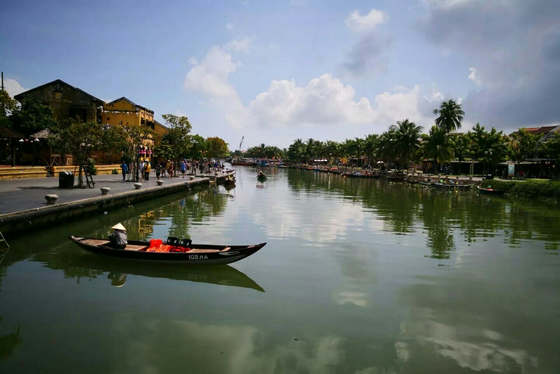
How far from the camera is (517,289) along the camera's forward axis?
39.3ft

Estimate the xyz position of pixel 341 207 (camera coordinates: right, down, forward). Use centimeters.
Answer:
(490, 165, 3091)

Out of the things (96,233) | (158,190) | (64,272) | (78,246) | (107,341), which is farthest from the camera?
(158,190)

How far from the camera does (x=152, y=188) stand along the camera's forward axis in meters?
31.3

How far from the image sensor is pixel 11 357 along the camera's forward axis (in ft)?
24.2

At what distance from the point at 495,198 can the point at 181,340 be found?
41.9 meters

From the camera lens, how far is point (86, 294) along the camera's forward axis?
34.8ft

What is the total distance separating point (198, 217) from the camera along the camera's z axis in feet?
78.9

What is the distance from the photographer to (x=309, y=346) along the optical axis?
26.3ft

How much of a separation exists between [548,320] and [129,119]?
56352mm

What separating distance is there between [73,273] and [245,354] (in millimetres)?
7551

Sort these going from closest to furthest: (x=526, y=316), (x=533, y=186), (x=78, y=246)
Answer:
(x=526, y=316) → (x=78, y=246) → (x=533, y=186)

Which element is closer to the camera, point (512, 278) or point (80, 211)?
point (512, 278)

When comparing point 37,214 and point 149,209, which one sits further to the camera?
point 149,209

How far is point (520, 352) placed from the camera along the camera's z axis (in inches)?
314

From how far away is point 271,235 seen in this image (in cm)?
1898

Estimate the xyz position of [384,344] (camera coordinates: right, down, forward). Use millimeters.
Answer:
(2184, 3292, 8172)

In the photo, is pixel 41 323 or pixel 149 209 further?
pixel 149 209

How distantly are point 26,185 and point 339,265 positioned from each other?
933 inches

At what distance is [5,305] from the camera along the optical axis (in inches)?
382

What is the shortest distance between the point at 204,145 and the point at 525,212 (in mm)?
60373

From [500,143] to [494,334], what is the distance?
6347 centimetres

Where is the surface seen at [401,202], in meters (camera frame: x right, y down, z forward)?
(11.40, 1.42, 36.66)
